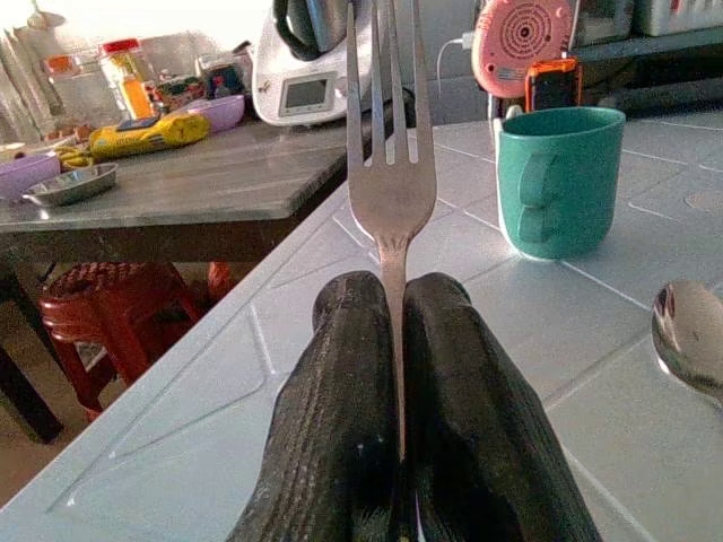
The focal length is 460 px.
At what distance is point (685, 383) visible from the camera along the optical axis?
203 mm

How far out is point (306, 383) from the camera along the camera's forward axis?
65 mm

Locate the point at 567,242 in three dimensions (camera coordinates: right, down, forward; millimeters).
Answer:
(133, -14, 295)

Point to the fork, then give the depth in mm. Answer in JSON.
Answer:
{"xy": [391, 169], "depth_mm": 123}

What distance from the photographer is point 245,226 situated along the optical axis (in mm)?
575

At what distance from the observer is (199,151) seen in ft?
2.980

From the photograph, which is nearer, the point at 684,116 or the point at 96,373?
the point at 684,116

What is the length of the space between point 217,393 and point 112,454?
5.7 centimetres

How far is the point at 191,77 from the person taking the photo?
1127 millimetres

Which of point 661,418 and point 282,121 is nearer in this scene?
point 661,418

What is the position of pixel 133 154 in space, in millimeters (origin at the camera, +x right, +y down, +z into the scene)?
(-496, -241, 1006)

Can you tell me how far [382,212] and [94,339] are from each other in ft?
3.583

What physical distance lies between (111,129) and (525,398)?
114.5cm

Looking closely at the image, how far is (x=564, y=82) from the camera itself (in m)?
0.560

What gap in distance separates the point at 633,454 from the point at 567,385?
0.042m

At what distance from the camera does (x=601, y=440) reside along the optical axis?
18.9cm

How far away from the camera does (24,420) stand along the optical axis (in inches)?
48.15

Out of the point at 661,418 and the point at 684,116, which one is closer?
the point at 661,418
